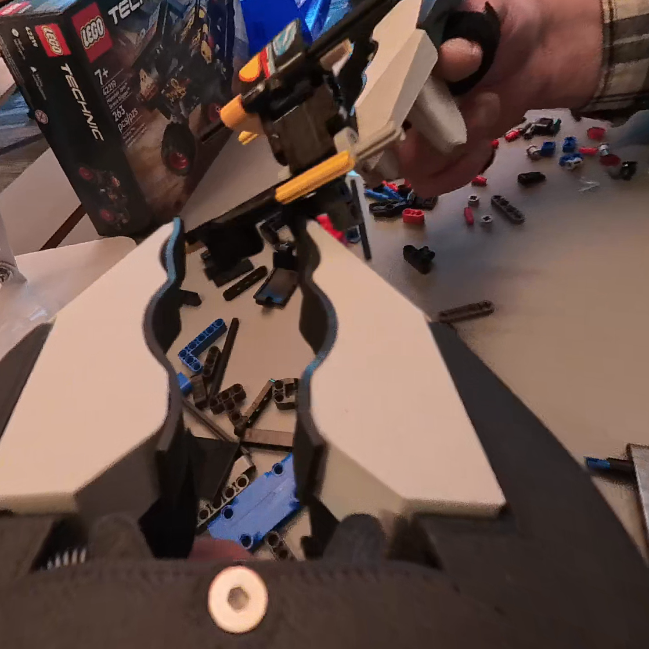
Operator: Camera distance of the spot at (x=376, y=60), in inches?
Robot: Its depth is about 7.7 inches.
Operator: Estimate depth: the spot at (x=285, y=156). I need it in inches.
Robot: That's 5.3 inches.
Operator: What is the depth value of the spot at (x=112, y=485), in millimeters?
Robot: The depth is 64 millimeters.
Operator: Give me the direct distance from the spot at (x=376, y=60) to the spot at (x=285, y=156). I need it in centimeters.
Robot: Straight line: 9.2 centimeters.
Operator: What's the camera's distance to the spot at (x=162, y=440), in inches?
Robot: 2.7 inches or so.
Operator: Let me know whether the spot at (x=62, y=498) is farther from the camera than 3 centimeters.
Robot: yes
